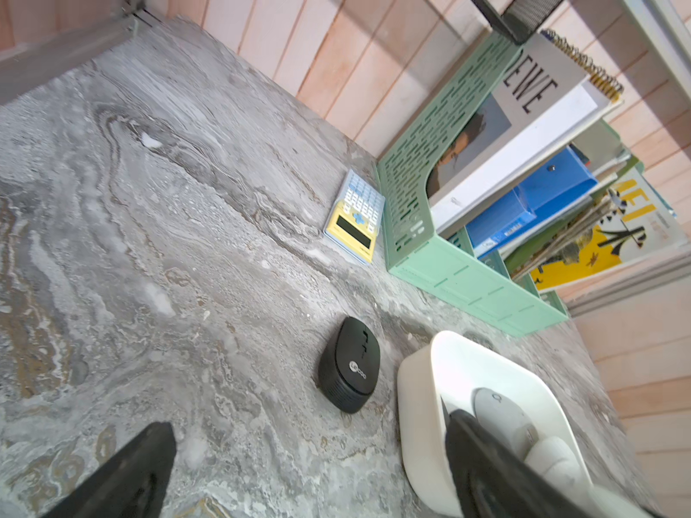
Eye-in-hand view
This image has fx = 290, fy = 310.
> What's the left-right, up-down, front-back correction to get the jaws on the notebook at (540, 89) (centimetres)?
right by 24 centimeters, up by 10 centimeters, forward by 29 centimeters
